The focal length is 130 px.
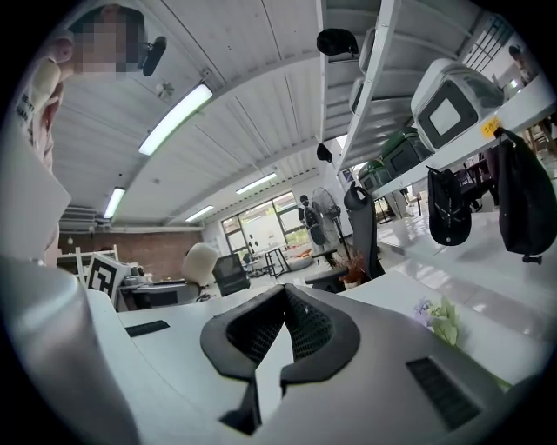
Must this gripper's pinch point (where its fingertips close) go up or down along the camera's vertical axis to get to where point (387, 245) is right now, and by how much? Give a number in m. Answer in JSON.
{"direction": "down", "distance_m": 0.122}

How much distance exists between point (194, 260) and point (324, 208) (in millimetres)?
1752

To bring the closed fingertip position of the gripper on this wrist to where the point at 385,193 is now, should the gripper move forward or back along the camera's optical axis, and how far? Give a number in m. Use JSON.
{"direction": "forward", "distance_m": 0.515}

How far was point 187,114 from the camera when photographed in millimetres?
1008

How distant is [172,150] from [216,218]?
3151 mm

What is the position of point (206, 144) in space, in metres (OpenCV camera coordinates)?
(-1.372, -1.362, 1.948)

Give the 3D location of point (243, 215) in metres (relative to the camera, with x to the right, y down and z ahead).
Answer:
(-1.419, -0.177, 4.481)

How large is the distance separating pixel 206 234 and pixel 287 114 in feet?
15.331

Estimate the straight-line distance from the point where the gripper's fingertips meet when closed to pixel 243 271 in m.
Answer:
2.087

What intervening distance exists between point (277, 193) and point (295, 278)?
2.841m

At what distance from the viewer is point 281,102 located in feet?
5.467

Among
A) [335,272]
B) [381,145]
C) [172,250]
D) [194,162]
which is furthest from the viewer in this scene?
[172,250]

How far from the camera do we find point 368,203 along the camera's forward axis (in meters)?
0.666

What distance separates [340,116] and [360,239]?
118.1 cm

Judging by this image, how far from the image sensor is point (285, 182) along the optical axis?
447.7cm

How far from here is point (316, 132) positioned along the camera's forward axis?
2664 millimetres

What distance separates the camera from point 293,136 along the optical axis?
2578 millimetres

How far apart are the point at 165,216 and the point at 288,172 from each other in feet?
14.812

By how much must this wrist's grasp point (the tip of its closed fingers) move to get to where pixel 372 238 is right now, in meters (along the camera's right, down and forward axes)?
(0.488, 0.043, 0.528)

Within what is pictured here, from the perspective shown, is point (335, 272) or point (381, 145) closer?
point (335, 272)

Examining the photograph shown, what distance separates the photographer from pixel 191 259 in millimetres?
176

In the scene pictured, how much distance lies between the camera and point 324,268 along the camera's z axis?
2.736 meters

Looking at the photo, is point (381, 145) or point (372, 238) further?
point (381, 145)

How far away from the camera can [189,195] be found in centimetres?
318.8

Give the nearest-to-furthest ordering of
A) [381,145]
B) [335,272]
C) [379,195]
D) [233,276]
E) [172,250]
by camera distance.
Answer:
[335,272] < [379,195] < [381,145] < [233,276] < [172,250]

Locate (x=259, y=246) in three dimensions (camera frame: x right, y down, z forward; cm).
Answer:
(-81.1, 86.3, 435.6)

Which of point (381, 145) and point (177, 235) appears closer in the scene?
point (381, 145)
